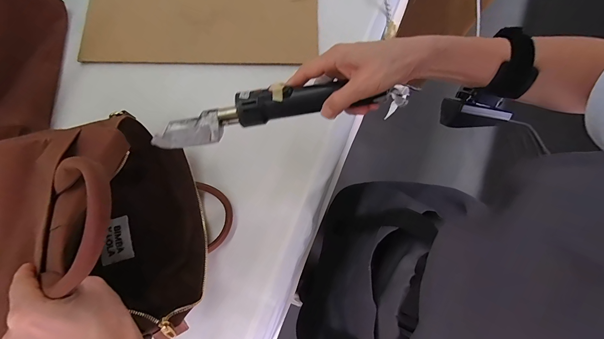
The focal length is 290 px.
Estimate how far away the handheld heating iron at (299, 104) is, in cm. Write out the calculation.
Edges: (166, 125), (416, 88)
Actual size across the view ≈ 27.5 cm
Size in the image = √((416 - 166)² + (125 - 88)²) = 253 px
Depth = focal length · actual size / size in the image = 290 · 27.5 / 253 = 31.5 cm
